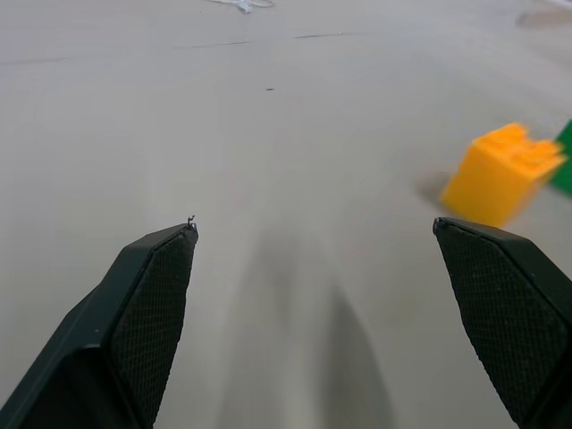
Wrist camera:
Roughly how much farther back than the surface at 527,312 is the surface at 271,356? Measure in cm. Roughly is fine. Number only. 5
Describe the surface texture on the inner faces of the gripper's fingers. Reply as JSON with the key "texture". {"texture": "fine mesh-like or grid-like pattern"}
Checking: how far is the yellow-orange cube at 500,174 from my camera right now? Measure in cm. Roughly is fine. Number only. 15
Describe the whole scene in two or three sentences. Two dark gripper fingers reach in from the bottom corners over a smooth, pale grey surface that is mostly bare. On the right sits a blurry yellow-orange block with raised bumps on top, next to a green object cut off by the edge of the photo. Something thin and whitish lies at the top, and there are a few dark marks on the surface.
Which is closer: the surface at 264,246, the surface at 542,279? surface at 542,279
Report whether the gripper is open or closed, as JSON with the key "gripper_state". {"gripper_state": "open"}
